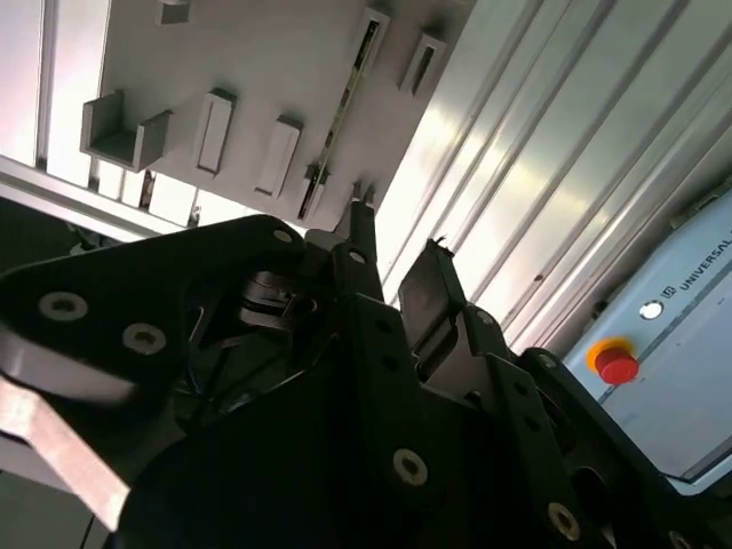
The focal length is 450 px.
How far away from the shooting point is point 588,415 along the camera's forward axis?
103 millimetres

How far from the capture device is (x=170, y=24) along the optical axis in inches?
11.13

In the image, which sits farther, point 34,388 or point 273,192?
point 273,192

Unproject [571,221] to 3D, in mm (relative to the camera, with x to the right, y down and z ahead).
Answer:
(161, -39, 350)

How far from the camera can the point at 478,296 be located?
15.41 inches

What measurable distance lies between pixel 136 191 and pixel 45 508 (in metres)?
1.420

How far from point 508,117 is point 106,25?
0.892ft

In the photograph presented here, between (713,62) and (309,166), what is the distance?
0.895ft

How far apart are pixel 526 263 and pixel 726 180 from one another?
0.145m

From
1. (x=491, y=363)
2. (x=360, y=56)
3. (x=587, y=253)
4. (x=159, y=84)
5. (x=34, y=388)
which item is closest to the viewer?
(x=34, y=388)

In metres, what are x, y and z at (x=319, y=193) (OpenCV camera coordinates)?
(-0.031, -0.054, 0.315)

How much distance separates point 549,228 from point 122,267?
1.099 ft

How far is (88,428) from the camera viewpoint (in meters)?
0.062

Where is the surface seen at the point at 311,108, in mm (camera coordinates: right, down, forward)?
(-36, -111, 306)

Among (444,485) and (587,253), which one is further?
(587,253)

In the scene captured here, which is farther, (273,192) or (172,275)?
(273,192)

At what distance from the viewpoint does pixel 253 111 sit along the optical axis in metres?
0.308

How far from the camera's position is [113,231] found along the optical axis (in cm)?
37.0

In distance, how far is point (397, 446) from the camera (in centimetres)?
6.5

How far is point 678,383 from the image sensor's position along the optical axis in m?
0.381

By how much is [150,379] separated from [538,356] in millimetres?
94

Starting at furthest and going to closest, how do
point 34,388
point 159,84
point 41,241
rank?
1. point 41,241
2. point 159,84
3. point 34,388

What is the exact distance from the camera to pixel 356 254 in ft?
0.384
